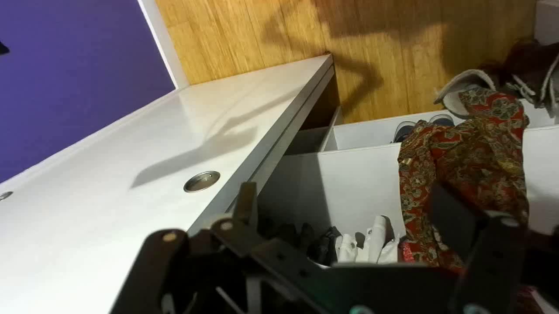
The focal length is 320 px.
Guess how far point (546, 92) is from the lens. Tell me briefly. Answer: The camera is separated from point (546, 92) by 35.0 in.
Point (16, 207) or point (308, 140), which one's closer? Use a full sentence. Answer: In the comparison between point (308, 140) and point (16, 207), the closer to the camera is point (16, 207).
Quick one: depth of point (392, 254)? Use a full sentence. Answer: The distance from the camera to point (392, 254) comes out to 31.8 in.
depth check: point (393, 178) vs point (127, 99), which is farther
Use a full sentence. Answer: Between point (393, 178) and point (127, 99), the greater distance from the camera belongs to point (127, 99).
